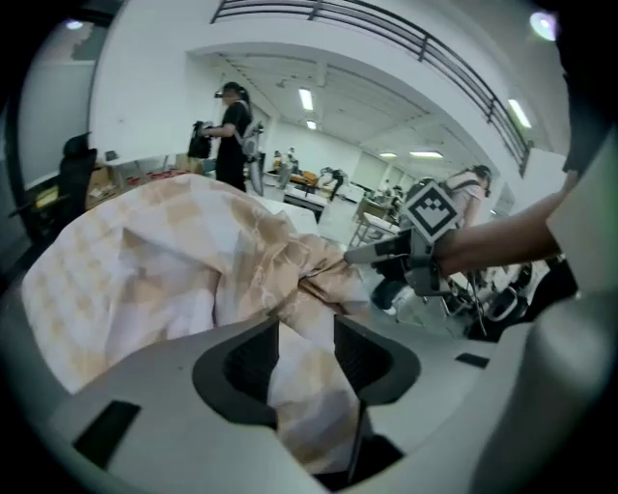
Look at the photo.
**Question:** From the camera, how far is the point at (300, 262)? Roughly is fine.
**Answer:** 25 cm or so.

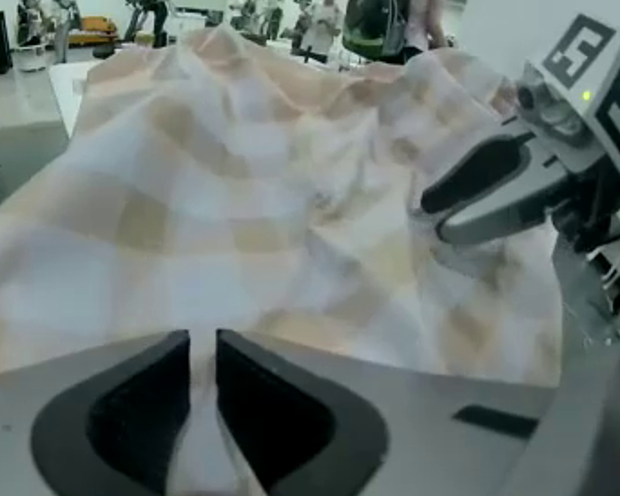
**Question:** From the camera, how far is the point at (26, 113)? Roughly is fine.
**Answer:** 150 cm or so.

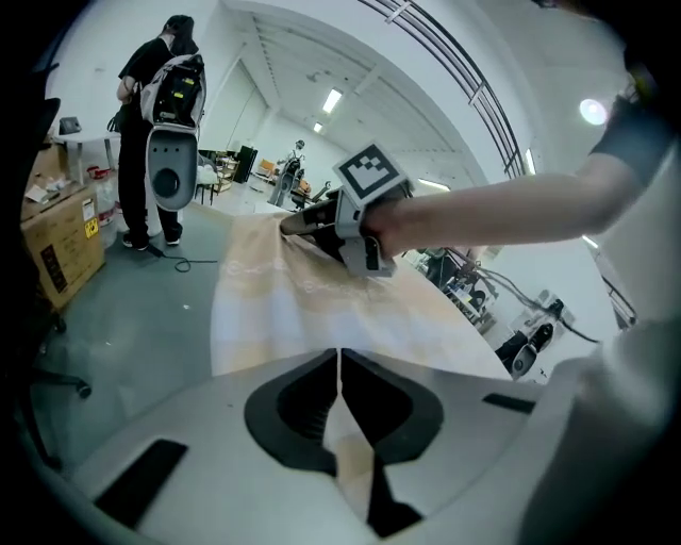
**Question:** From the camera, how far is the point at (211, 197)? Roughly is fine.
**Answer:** 212 cm or so.

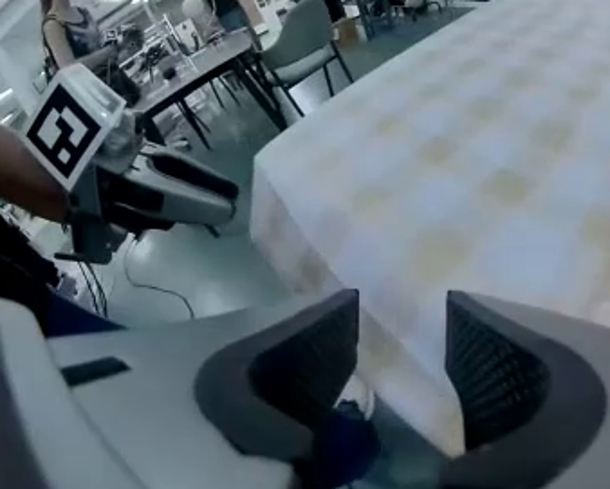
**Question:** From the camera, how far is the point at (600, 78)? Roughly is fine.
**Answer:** 12 cm or so.

